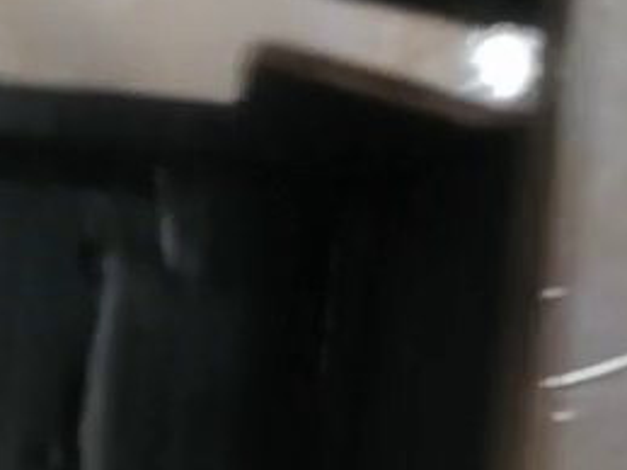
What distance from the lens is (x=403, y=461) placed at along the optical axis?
0.189 m

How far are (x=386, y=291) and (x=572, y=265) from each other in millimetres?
30

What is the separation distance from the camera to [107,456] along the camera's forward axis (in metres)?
0.185

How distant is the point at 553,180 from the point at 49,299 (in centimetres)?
7.9

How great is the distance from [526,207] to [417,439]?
0.132 feet

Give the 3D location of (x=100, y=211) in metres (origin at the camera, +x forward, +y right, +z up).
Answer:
(0.181, -0.031, 0.003)

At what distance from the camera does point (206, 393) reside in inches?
7.29

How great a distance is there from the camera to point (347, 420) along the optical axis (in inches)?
7.41

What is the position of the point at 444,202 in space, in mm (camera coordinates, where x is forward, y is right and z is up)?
(189, 20, 5)

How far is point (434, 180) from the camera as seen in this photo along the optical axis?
0.189 m

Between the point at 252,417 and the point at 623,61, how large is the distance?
0.081 meters

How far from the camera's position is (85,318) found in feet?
0.602

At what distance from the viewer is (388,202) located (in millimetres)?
188

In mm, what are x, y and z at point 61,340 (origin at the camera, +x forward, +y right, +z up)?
(183, -38, -16)

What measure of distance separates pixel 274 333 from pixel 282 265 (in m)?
0.010

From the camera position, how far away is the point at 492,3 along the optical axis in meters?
0.192

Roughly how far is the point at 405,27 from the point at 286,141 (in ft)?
0.088

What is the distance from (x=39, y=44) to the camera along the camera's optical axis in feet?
0.629
